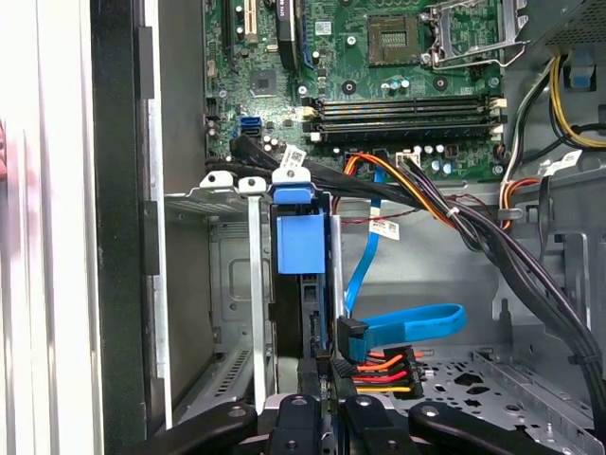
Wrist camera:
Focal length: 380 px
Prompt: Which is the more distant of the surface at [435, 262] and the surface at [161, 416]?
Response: The surface at [435, 262].

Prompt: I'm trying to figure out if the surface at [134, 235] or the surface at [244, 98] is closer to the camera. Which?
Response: The surface at [134, 235].

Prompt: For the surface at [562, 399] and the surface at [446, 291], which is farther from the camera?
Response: The surface at [446, 291].

